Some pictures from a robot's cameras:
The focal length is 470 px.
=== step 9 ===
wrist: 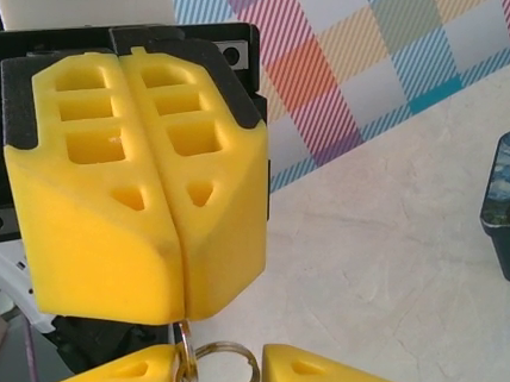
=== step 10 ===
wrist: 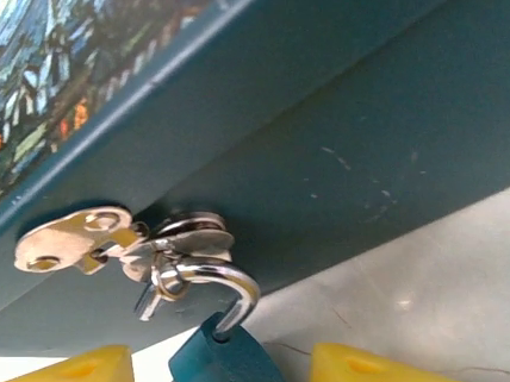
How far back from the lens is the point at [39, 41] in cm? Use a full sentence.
The distance between the lens and the point at [39, 41] is 6.9 cm.
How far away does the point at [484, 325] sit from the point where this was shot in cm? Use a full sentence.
The distance from the camera to the point at [484, 325] is 9.0 cm.
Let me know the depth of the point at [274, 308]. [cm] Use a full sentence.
Along the camera's viewing axis, the point at [274, 308] is 12.0 cm out.
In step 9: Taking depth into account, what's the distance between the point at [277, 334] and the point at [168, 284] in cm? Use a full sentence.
The actual distance between the point at [277, 334] and the point at [168, 284] is close to 46.5 cm.
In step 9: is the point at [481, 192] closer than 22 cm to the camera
no
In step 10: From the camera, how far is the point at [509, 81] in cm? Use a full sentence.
The picture puts the point at [509, 81] at a depth of 6.4 cm.
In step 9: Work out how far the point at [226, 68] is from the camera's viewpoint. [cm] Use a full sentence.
The distance from the camera to the point at [226, 68] is 11.3 cm.
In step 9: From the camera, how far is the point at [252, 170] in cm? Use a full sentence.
The range from the camera to the point at [252, 170] is 8.8 cm.
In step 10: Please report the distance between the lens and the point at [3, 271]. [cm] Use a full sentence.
Along the camera's viewing axis, the point at [3, 271] is 7.1 cm out.
